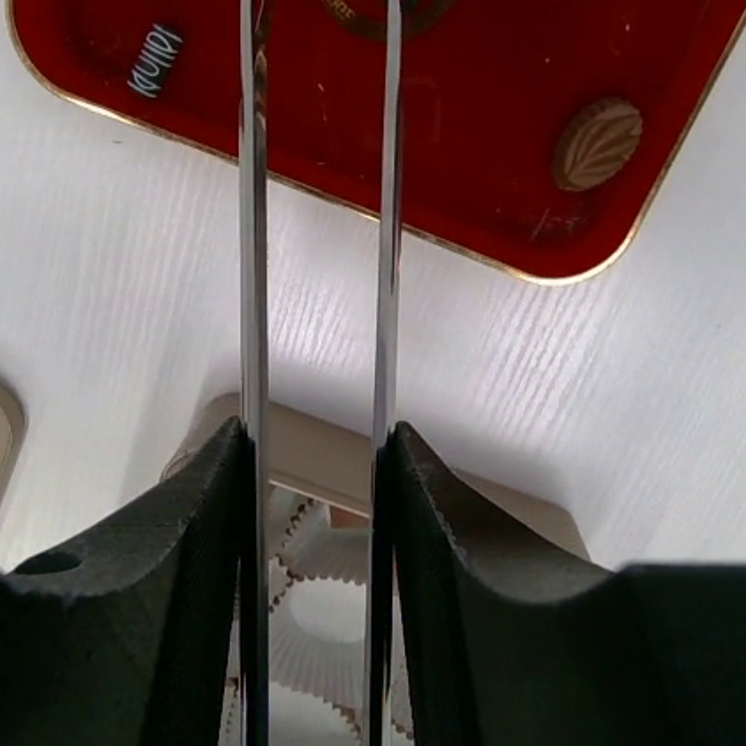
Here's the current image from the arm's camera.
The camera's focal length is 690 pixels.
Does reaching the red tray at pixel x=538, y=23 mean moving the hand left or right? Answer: right
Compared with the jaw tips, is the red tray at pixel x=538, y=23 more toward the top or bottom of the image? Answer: top
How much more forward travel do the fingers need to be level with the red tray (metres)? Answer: 0.167 m
